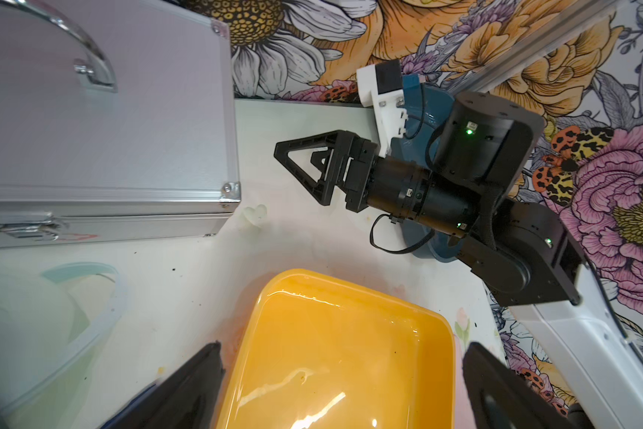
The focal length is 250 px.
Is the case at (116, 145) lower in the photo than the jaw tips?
No.
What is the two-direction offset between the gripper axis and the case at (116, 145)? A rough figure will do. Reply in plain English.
The in-plane displacement from the gripper axis to the case at (116, 145) amounts to 15 cm to the left and 5 cm up.
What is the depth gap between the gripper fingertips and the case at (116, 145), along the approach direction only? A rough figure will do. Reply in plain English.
The remaining forward travel before the fingers are even with the case at (116, 145) is 11 cm.
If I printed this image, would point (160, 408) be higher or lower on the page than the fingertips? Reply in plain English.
In the image, point (160, 408) appears lower than the fingertips.
